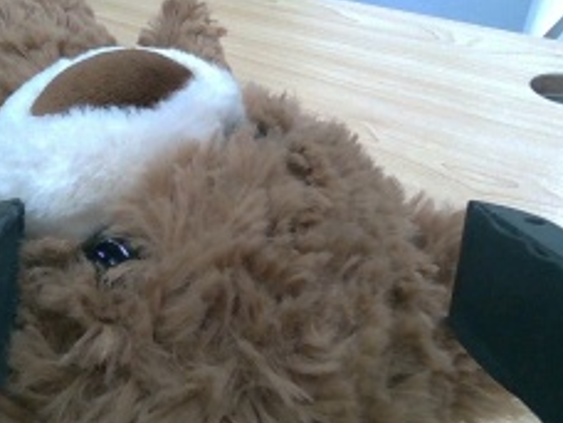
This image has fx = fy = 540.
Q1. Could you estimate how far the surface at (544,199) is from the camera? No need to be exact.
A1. ~28 cm

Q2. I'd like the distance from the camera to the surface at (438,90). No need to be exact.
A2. ~38 cm

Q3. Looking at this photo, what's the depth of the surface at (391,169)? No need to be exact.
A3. ~30 cm

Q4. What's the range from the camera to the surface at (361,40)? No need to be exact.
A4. ~44 cm

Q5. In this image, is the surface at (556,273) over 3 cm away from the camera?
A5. yes

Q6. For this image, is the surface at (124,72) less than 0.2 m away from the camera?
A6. yes

